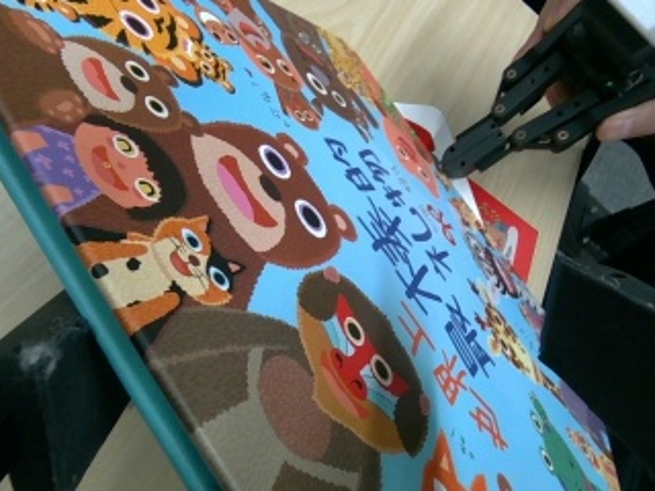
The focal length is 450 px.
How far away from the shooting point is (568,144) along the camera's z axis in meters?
0.264

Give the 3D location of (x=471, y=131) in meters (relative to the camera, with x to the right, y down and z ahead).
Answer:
(0.089, -0.070, 0.277)

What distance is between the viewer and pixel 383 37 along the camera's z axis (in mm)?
356

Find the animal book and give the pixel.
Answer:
(285, 205)

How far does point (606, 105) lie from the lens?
0.251m

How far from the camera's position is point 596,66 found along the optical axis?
251 millimetres

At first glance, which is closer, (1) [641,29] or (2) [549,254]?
(1) [641,29]

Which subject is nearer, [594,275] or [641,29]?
[594,275]

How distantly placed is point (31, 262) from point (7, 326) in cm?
3.0

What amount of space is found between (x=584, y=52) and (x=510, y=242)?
5.02 inches

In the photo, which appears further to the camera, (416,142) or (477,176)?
(477,176)

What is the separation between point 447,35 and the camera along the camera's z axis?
39.1 cm

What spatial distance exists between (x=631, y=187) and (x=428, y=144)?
5.350 feet

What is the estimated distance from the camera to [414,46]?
0.367 meters

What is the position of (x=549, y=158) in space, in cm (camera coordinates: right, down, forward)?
(19.1, -7.5, 39.0)

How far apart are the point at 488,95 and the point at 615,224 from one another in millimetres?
1302

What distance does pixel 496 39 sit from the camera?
0.420 m

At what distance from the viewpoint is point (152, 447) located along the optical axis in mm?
194
